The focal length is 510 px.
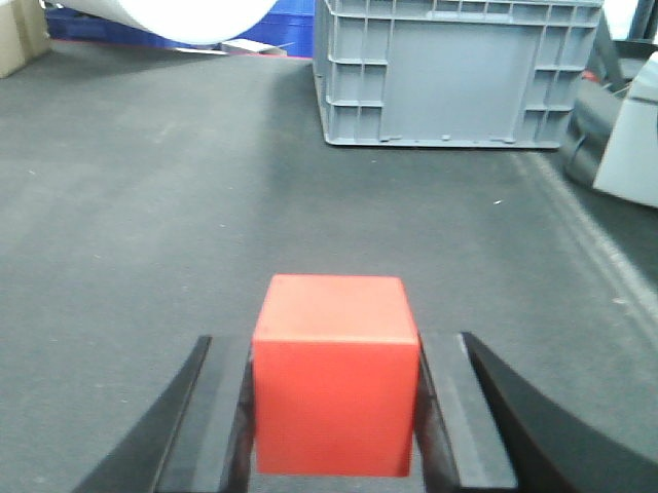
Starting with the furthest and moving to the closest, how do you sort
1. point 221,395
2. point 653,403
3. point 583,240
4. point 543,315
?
1. point 583,240
2. point 543,315
3. point 653,403
4. point 221,395

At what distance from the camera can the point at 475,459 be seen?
94 millimetres

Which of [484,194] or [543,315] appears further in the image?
[484,194]

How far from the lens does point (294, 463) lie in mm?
109

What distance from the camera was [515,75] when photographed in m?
0.772

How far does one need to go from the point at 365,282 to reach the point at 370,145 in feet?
2.366

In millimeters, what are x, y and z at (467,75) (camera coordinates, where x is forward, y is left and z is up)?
(772, -209, 233)

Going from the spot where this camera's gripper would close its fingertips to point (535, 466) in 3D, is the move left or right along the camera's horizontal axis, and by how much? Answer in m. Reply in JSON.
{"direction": "right", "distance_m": 0.030}

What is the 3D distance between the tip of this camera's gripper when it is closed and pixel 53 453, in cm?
30.9

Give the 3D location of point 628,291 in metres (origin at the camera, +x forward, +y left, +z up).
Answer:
(0.522, -0.305, -0.063)

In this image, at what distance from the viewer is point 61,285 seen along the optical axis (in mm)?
493

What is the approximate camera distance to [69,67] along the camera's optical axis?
1127 mm

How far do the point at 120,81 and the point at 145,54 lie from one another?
0.236 metres

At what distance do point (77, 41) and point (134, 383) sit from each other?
1230 millimetres

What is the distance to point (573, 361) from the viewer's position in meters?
0.434

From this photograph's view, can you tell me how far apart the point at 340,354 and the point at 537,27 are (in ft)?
2.535

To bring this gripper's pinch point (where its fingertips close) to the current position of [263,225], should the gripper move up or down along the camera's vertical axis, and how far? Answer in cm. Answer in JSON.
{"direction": "up", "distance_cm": 3.5}

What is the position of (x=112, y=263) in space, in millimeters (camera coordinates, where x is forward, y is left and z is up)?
(526, 223, -35)

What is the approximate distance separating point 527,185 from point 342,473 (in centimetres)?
68.1

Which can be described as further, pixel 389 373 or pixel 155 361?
pixel 155 361

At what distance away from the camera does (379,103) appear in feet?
2.573

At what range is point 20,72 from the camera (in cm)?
107.9

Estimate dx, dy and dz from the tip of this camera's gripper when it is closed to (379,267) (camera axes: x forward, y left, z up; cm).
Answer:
(42.3, -5.4, -1.1)

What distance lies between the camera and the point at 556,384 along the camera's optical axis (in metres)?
0.411

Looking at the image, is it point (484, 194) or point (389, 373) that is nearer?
point (389, 373)

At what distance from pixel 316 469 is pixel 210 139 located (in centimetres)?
76.8

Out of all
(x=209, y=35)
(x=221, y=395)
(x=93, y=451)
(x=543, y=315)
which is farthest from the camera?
(x=209, y=35)
